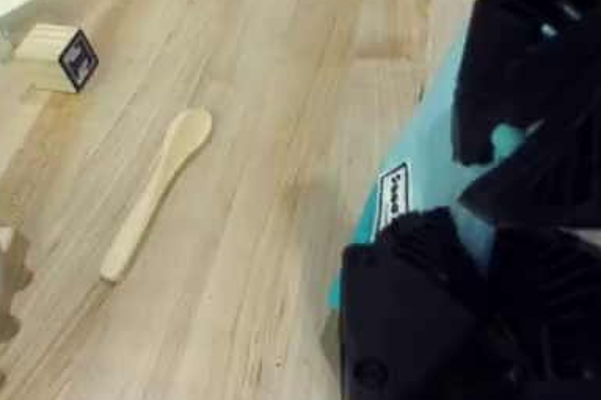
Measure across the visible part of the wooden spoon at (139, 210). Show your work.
Real size ≈ 11.2 cm
Endpoints: (99, 276), (204, 108)
Apparent size = √((204 - 99)² + (276 - 108)²) = 198 px
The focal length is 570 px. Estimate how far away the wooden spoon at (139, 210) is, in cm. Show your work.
Depth = focal length × real size / apparent size = 570 × 11.2 / 198 = 32.2 cm
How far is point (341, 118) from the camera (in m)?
0.332
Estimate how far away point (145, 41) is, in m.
0.380
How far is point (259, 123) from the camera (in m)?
0.333
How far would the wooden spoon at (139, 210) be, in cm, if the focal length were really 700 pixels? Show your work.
Depth = focal length × real size / apparent size = 700 × 11.2 / 198 = 39.6 cm
